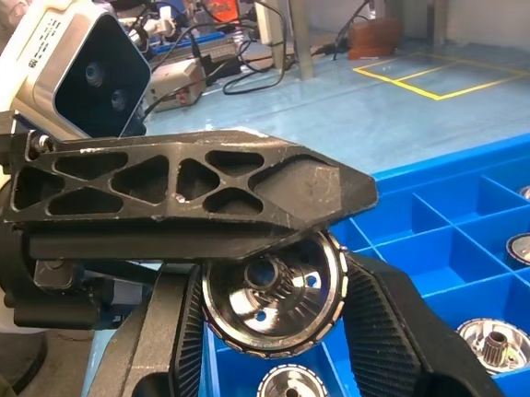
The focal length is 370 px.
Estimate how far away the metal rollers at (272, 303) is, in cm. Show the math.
Actual size ≈ 3.2 cm
Opposite edges: (209, 322), (347, 282)
Size in the image = √((347 - 209)² + (322 - 282)²) = 144 px
Depth = focal length × actual size / size in the image = 370 × 3.2 / 144 = 8.2 cm
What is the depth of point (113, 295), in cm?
11.0
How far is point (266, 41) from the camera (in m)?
0.882
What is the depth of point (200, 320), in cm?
7.9
